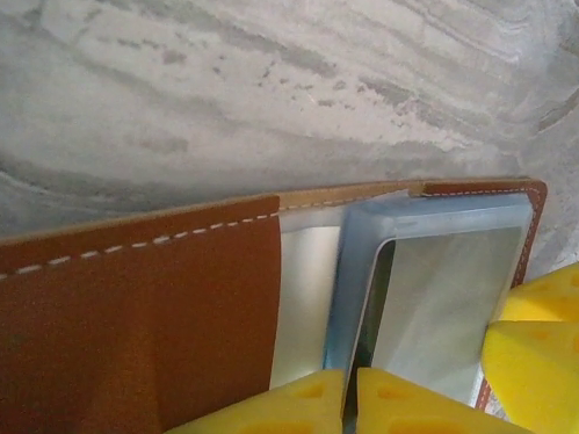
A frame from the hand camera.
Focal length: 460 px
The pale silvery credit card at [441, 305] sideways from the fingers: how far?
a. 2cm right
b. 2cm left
a.
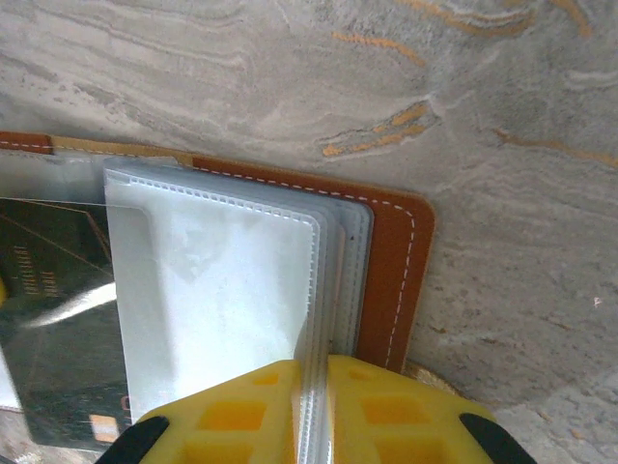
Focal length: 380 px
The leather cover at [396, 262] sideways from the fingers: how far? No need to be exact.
2cm right
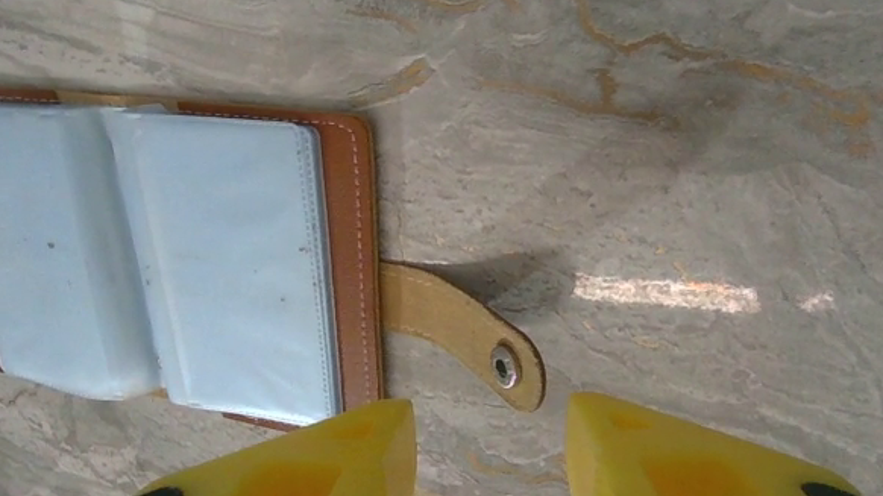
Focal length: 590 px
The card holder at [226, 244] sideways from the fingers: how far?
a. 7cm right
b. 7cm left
b.
